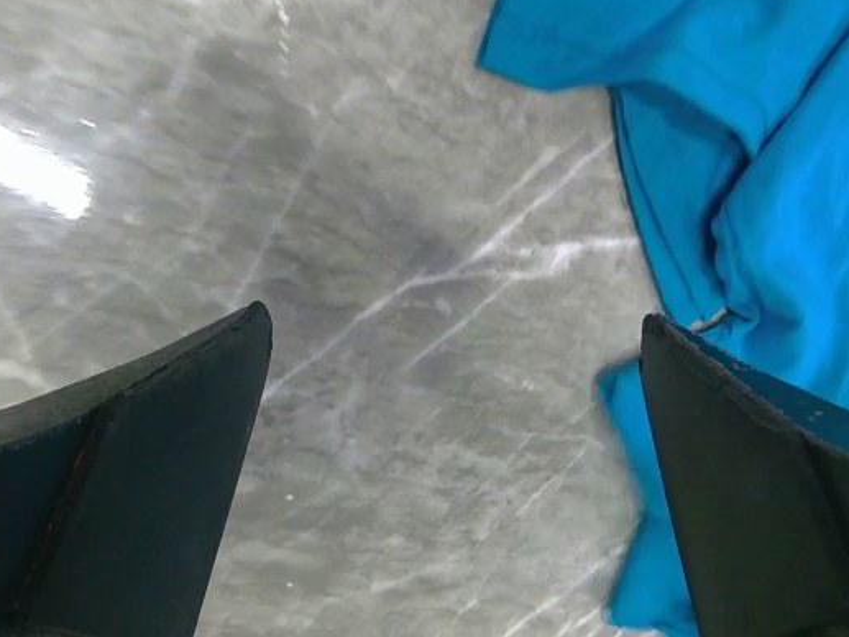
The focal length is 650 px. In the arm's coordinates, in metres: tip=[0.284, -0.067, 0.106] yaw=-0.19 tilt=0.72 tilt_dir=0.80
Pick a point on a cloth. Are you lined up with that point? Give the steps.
Cloth: at (779, 10)
Spot straight below the gripper: (349, 226)
Gap right in the image ≈ 0.165 m
Gap up in the image ≈ 0.079 m
Image right, in the arm's axes = (cos(yaw), sin(yaw)) = (cos(-0.19), sin(-0.19)) = (0.982, -0.189)
Image up, in the arm's axes = (-sin(yaw), cos(yaw)) = (0.189, 0.982)
Move = gap right × image right + gap up × image up = 0.165 × (0.982, -0.189) + 0.079 × (0.189, 0.982) = (0.177, 0.046) m
Goal = tip + move = (0.284, -0.067) + (0.177, 0.046) = (0.461, -0.021) m
Length of the move = √(0.177² + 0.046²) = 0.183 m
Lined up (within 0.02 m)? 0.183 ≥ 0.02, so no
